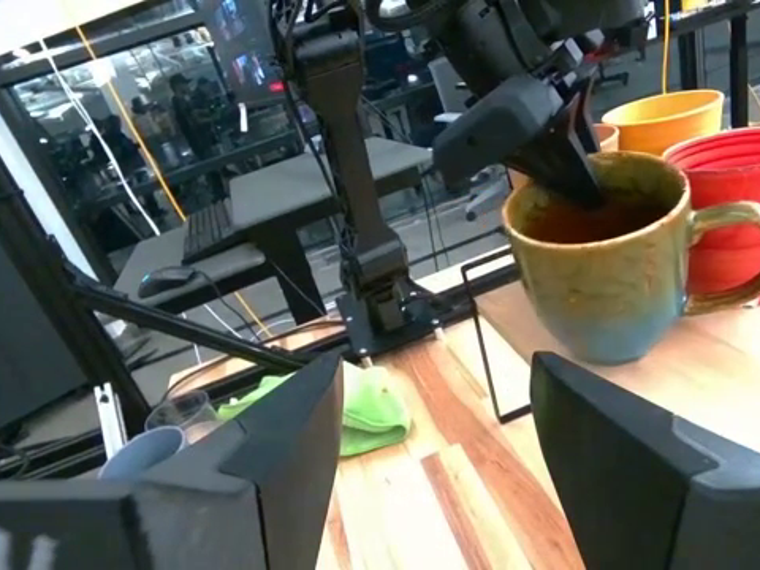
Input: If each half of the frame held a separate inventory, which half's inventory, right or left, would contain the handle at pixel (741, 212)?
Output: Right.
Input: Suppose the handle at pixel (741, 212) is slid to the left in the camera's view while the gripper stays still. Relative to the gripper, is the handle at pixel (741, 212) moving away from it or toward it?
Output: Toward it.
